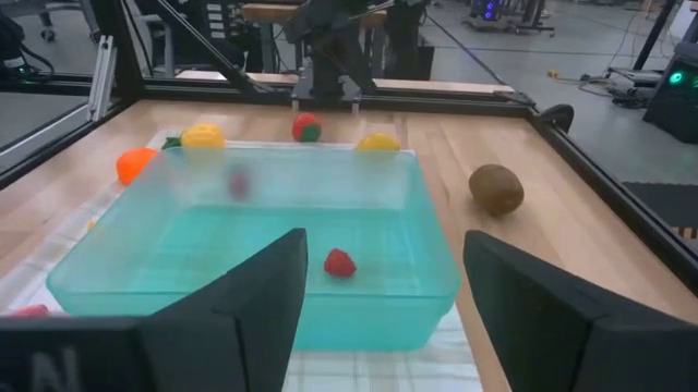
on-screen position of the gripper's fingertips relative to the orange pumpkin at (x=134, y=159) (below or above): below
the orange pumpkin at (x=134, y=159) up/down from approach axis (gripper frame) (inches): 1.8 down
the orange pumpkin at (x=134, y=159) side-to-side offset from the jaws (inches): 9.8 to the left
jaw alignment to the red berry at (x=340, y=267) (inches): 0.6 to the left; 4.2 down
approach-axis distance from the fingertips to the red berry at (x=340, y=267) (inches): 6.4
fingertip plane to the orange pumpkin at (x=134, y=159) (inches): 11.2
